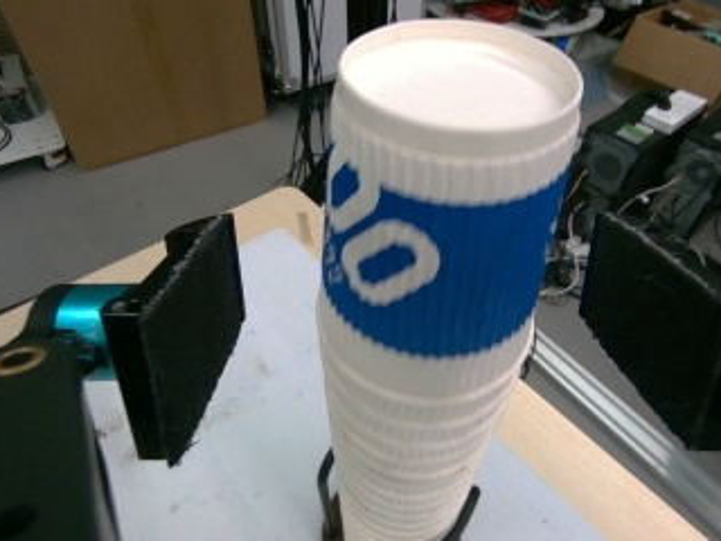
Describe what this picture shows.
A tall stack of ribbed white cups, the top one with a blue band and white lettering, stands in a holder on a table between two black gripper pads, with boxes and electronic equipment in the background.
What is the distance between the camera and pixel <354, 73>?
around 11.3 cm
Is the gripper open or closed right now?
It is open.
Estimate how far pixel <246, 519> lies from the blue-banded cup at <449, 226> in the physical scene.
around 37.2 cm
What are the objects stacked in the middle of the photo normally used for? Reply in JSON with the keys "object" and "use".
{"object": "cups", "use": "holding drinks"}
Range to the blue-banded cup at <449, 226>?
around 10.9 cm
